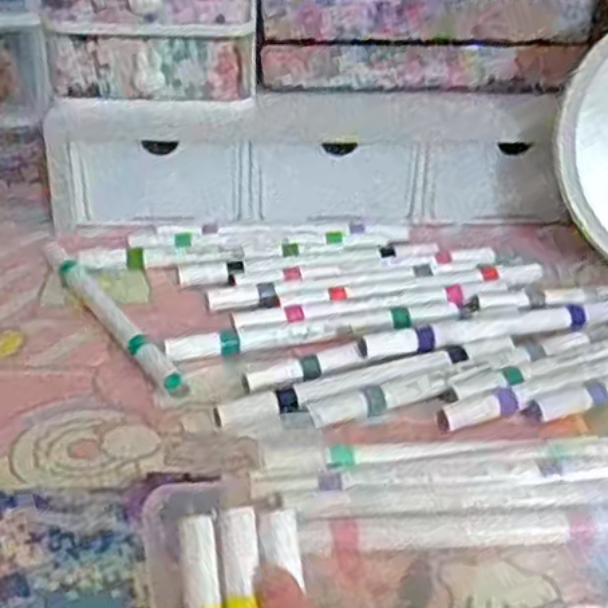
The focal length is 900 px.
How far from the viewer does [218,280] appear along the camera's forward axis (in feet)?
1.756

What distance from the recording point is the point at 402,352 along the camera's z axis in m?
0.466

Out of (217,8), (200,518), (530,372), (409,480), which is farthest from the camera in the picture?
(217,8)

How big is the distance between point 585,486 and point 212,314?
216 millimetres

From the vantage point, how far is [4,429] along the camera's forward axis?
429 millimetres

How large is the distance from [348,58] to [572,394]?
28.2 cm

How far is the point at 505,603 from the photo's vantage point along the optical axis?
1.154 ft

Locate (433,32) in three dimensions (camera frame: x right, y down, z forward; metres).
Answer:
(0.088, -0.184, 0.602)

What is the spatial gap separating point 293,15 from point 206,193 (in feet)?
0.432

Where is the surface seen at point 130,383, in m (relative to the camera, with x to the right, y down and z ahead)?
(-0.088, 0.040, 0.457)

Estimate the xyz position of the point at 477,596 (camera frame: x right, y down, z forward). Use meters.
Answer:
(0.066, 0.111, 0.353)

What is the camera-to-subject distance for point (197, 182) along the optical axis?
1.961 ft

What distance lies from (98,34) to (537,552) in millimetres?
393

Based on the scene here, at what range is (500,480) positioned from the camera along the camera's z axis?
395mm

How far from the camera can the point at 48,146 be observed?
572 millimetres

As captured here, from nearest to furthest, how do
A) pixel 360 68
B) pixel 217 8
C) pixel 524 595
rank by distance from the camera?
pixel 524 595
pixel 217 8
pixel 360 68

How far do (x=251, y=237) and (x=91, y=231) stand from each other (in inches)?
4.17

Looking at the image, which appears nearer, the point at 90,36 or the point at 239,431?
the point at 239,431

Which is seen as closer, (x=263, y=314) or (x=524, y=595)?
(x=524, y=595)

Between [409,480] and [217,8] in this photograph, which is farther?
[217,8]

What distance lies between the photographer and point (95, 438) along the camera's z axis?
1.384 ft

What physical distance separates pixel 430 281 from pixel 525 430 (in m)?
0.133

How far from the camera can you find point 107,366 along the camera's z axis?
0.470 m
